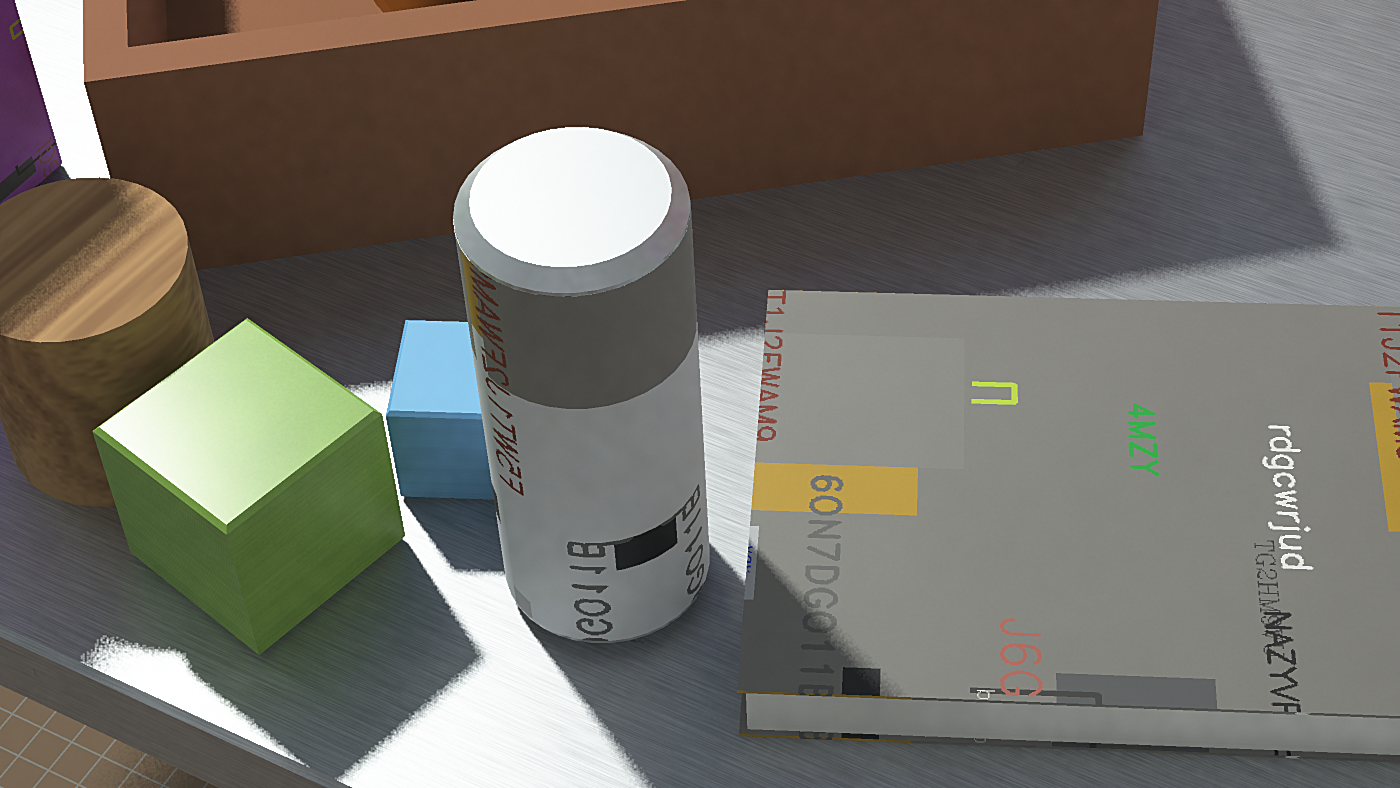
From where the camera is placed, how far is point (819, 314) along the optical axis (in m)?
0.712

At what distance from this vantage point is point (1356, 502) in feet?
2.168

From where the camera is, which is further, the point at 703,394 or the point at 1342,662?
the point at 703,394

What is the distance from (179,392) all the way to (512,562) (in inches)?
3.71

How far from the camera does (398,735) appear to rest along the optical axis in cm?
64.7

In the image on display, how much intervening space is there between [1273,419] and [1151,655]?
85mm

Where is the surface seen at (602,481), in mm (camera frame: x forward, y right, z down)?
(612, -23, 20)

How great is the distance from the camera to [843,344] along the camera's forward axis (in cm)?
70.4

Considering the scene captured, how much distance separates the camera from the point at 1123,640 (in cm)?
63.4

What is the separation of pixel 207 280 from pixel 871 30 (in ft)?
0.670

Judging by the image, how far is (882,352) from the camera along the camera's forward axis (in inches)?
27.61

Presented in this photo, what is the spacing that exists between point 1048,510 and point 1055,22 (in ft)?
0.521

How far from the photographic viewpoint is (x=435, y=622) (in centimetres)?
67.0

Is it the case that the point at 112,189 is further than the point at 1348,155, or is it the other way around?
the point at 1348,155

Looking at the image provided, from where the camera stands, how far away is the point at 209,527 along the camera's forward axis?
633 mm

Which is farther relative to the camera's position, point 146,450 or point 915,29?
point 915,29

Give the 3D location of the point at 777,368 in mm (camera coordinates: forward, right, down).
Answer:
(699, 21, -7)
